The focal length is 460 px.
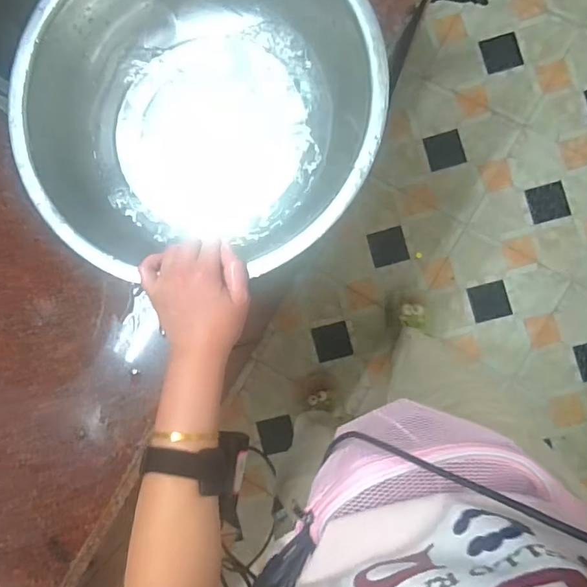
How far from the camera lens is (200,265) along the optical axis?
383 millimetres

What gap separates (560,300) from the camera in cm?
127.4

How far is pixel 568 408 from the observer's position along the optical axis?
1257mm

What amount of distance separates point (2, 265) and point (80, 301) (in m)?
0.10

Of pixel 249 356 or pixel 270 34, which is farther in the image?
pixel 249 356

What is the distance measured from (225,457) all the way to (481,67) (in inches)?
52.47

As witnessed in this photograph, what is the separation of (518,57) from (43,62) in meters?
1.30

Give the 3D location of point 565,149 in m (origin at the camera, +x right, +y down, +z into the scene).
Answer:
(0.719, -0.379, 1.316)

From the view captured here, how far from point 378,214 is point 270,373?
0.53m

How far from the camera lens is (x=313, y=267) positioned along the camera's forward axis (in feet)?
4.12

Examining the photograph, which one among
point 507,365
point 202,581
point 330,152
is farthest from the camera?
point 507,365

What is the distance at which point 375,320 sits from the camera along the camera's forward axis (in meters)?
1.28

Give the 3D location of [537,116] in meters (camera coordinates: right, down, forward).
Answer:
(0.649, -0.472, 1.324)

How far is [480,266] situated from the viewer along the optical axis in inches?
50.35

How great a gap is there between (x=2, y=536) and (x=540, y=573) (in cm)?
53.2

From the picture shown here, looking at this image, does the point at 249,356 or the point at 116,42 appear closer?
the point at 116,42

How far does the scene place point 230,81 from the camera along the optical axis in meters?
0.51

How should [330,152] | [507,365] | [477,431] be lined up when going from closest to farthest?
[477,431]
[330,152]
[507,365]

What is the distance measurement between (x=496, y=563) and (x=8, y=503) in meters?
0.50

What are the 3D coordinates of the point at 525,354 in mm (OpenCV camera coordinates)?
(602, 162, 1266)

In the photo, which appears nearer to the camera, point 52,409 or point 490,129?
point 52,409

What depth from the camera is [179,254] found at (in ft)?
1.29

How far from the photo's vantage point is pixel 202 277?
1.250 feet
